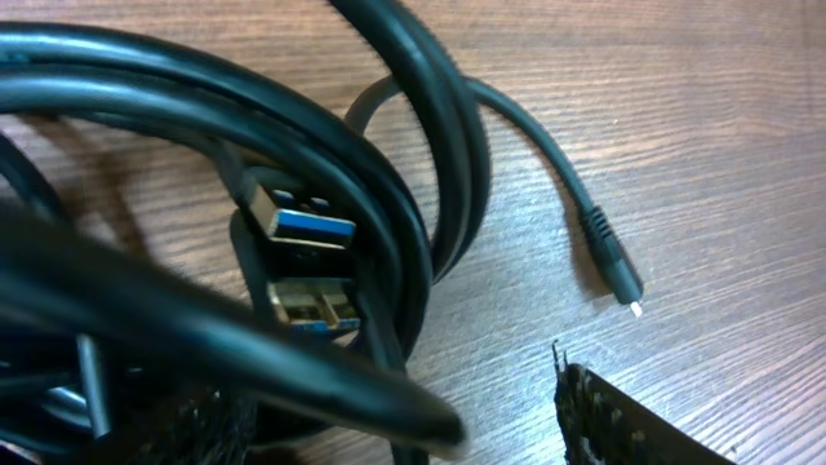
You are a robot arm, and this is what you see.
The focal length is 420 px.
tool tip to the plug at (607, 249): 10 cm
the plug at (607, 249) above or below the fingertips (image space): above
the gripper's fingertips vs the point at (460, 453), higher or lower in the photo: higher
